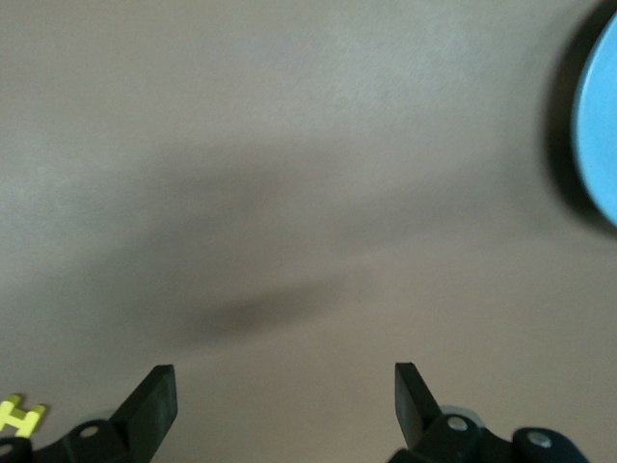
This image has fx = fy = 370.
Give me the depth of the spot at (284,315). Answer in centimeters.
Approximately 29.2 cm
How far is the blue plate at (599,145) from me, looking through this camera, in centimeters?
Approximately 26.0 cm
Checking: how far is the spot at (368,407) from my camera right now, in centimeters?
Approximately 32.0 cm
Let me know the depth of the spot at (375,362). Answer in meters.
Approximately 0.308 m
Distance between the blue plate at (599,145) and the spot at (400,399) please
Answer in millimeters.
Approximately 242 mm
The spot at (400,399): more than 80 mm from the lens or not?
Yes
